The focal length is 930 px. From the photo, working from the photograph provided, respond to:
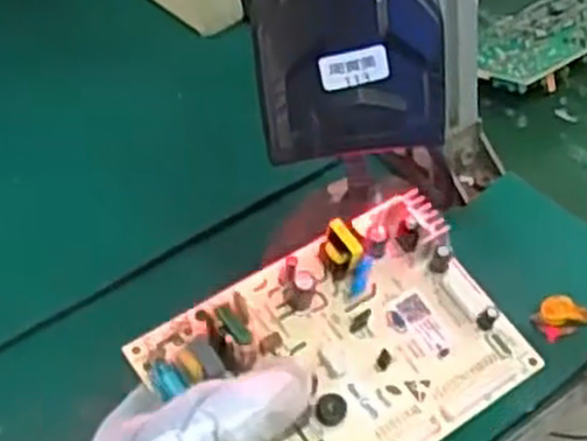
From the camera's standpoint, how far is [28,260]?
618 mm

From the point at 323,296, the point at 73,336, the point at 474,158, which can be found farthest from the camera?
the point at 474,158

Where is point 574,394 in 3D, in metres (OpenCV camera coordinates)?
(0.138, 0.085, 0.445)

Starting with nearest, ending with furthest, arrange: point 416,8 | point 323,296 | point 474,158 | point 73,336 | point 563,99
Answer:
1. point 416,8
2. point 323,296
3. point 73,336
4. point 474,158
5. point 563,99

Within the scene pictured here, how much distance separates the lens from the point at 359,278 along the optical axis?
15.13 inches

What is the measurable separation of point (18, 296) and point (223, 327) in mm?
284

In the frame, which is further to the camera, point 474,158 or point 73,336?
point 474,158

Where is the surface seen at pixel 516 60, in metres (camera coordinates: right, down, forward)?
(0.150, -0.108, 0.623)

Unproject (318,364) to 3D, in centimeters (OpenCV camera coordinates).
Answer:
(1.0, 5.7, 37.0)

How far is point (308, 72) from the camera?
0.354 meters

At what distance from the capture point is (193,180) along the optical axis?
67.7cm

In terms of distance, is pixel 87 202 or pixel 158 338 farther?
pixel 87 202

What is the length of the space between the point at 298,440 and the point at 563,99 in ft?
1.196

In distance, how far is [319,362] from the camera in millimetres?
371

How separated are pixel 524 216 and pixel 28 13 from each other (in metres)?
0.507

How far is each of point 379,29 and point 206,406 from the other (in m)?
0.150

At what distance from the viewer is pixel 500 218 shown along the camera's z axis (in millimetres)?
537

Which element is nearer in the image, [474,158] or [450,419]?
[450,419]

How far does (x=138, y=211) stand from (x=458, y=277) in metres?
0.318

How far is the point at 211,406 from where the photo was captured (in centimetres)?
31.7

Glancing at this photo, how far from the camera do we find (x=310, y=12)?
347 millimetres

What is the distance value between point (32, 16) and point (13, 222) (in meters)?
0.267

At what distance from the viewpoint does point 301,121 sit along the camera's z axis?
1.180ft
